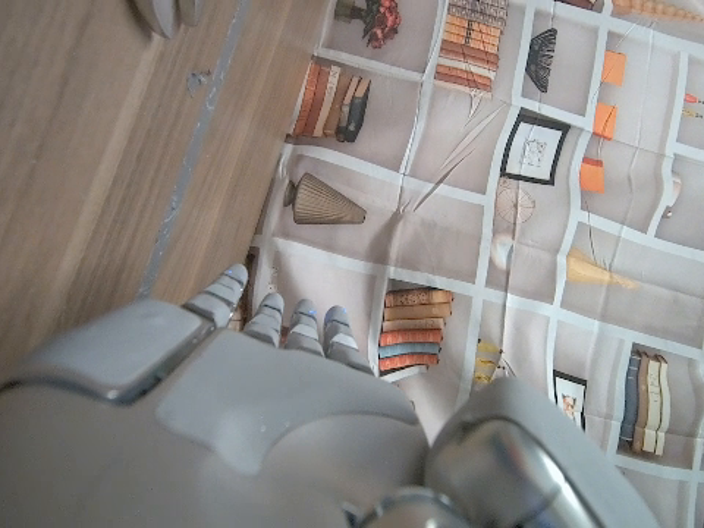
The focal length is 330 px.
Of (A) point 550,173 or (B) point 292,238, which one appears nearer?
(B) point 292,238

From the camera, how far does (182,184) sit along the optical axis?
0.829 ft

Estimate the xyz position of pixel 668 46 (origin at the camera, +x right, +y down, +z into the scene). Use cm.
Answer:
(57.9, -36.8, 63.5)

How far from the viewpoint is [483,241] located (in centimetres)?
54.9

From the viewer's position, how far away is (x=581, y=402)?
22.20 inches

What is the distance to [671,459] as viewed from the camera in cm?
57.0

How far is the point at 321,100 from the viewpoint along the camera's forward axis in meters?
0.559

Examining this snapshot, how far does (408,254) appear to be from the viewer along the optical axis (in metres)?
0.543

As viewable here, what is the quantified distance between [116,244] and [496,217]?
53.7 centimetres

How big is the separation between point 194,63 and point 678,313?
0.811 metres

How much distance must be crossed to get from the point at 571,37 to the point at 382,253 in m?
0.503

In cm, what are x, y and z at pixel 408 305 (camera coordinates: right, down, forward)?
(9.1, 6.4, 53.4)

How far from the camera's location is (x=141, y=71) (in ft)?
0.580

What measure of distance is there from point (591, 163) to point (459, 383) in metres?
0.433

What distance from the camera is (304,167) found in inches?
20.90

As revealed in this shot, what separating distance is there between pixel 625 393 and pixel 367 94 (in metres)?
0.656

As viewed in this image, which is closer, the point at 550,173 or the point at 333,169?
the point at 333,169

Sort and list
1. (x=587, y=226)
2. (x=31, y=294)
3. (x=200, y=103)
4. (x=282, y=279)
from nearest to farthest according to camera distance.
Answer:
(x=31, y=294), (x=200, y=103), (x=282, y=279), (x=587, y=226)

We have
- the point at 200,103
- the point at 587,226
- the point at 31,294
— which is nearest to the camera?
the point at 31,294

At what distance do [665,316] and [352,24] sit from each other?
2.383ft

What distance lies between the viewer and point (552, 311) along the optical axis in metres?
0.549

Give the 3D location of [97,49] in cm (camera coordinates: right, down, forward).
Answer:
(-11.5, -8.9, 14.5)

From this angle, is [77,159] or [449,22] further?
[449,22]
